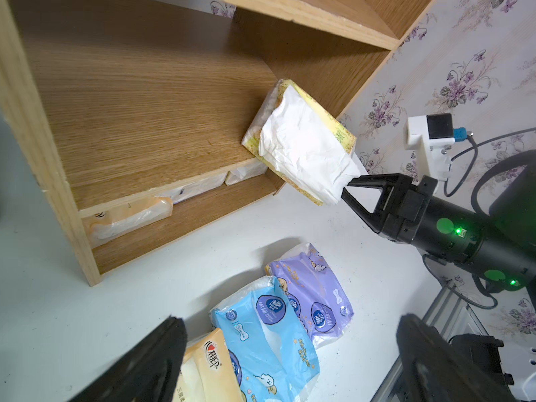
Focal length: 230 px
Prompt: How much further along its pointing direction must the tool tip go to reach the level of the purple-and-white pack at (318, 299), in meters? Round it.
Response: Estimated 0.19 m.

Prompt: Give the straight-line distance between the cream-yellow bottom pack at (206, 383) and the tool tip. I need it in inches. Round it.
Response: Close to 9 in.

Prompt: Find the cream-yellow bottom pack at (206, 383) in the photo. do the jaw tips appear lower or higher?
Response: The jaw tips are higher in the photo.

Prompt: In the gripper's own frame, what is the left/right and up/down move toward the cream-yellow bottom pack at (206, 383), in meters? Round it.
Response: You'd move 0.09 m to the left and 0.18 m down.

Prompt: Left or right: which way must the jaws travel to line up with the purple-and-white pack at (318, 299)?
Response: Right, judging by the image.

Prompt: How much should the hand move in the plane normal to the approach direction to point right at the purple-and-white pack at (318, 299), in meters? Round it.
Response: The in-plane displacement from the gripper axis to the purple-and-white pack at (318, 299) amounts to 0.04 m to the right and 0.21 m down.

